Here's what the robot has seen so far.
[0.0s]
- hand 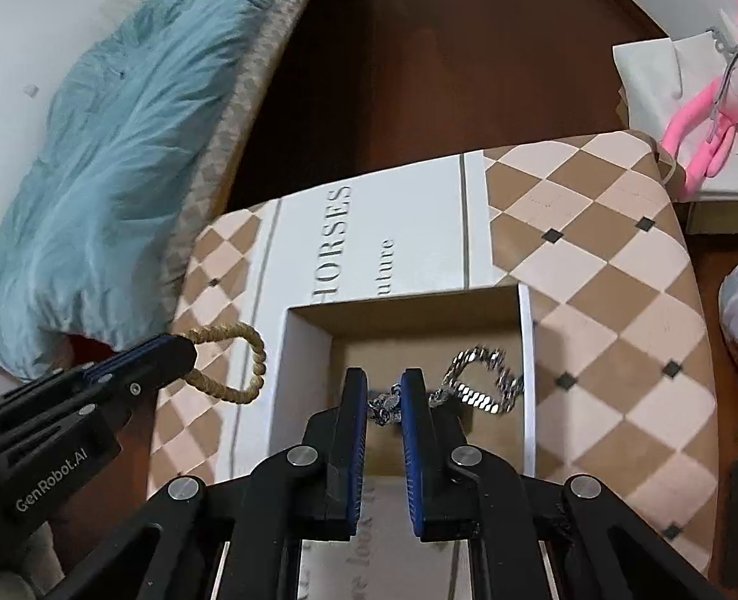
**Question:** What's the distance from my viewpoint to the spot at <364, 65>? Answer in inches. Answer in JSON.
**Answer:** {"value_in": 51.3}

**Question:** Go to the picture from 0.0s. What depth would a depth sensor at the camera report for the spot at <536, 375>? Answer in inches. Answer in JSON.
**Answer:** {"value_in": 10.4}

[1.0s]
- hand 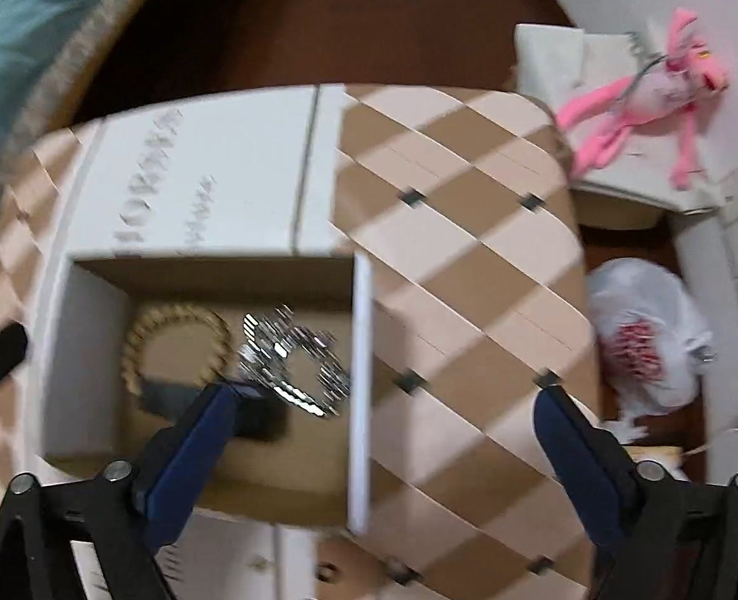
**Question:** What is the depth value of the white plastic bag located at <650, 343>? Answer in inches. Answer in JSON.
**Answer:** {"value_in": 18.4}

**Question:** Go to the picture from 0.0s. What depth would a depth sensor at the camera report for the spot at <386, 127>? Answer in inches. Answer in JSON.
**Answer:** {"value_in": 43.5}

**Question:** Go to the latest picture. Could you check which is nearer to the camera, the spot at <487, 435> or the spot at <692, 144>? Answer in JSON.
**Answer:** {"value": "spot at <487, 435>"}

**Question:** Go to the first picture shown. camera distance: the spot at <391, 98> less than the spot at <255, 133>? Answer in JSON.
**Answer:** {"value": true}

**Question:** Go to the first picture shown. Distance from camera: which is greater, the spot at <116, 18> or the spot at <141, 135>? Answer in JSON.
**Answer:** {"value": "spot at <116, 18>"}

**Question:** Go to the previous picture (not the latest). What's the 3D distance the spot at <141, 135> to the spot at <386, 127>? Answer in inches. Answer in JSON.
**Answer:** {"value_in": 30.3}

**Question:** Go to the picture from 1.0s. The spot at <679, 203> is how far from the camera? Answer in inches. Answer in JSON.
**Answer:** {"value_in": 20.4}

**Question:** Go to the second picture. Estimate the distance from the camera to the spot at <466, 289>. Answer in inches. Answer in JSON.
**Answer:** {"value_in": 9.3}

